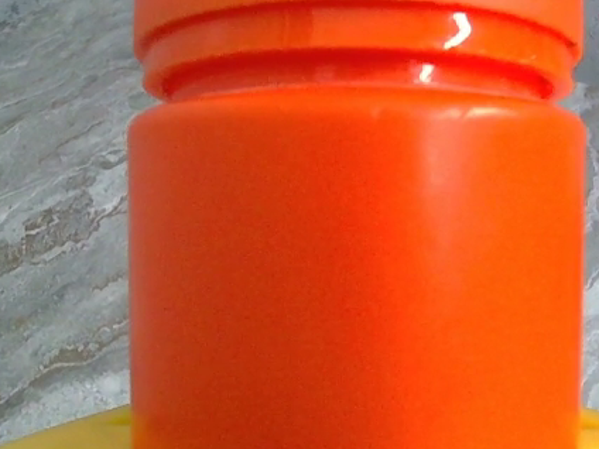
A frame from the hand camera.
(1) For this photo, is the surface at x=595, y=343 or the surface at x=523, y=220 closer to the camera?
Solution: the surface at x=523, y=220
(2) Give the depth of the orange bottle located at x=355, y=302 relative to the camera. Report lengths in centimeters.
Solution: 4.6 cm
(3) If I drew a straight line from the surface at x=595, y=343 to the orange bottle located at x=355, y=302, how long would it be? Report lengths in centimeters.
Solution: 37.4 cm
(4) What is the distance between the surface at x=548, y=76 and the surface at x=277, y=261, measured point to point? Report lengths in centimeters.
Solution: 3.3 cm
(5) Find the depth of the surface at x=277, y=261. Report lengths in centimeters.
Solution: 4.7 cm
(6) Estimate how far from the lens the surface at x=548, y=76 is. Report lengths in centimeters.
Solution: 5.3 cm
